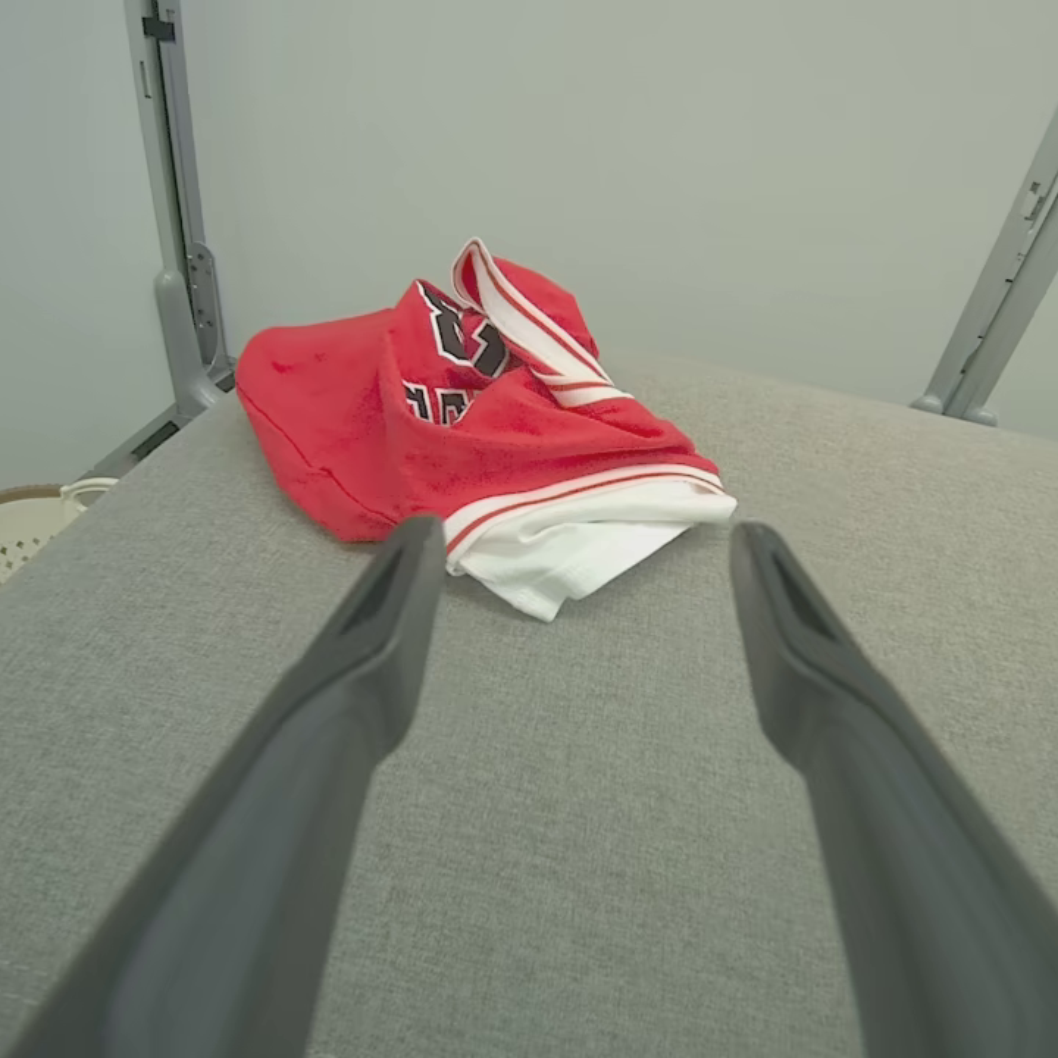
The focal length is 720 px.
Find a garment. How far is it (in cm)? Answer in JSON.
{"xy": [495, 443], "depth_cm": 31.8}
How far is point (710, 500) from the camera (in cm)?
34.5
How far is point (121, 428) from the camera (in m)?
0.80
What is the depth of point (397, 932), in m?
0.22
